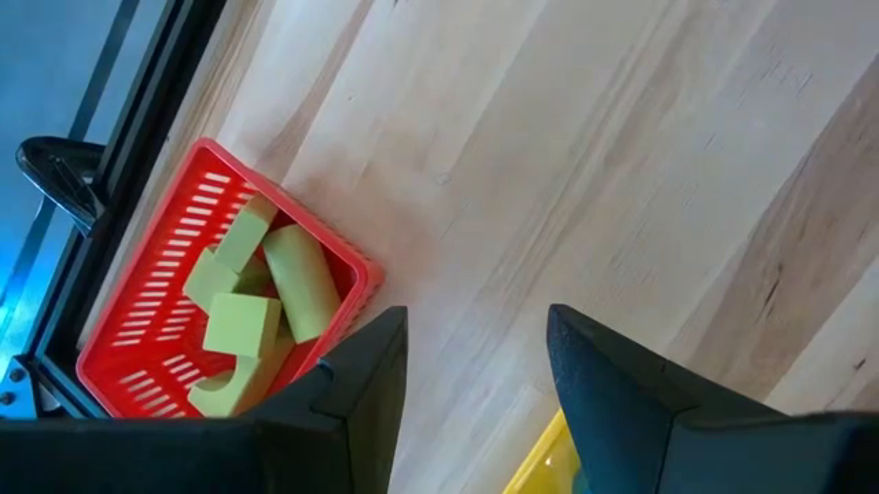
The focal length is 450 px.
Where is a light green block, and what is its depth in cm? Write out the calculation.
Pixel: (294, 253)
Endpoints: (278, 290), (330, 271)
Size in the image = √((330 - 278)² + (290 - 271)²) = 55 px
True size ≈ 2.9 cm
Distance from the camera = focal length × true size / size in the image = 450 × 2.9 / 55 = 23.7 cm
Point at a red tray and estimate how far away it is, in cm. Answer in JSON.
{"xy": [144, 361], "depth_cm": 26.3}
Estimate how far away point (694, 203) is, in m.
0.20
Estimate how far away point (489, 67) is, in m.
0.23
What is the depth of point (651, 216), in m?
0.21
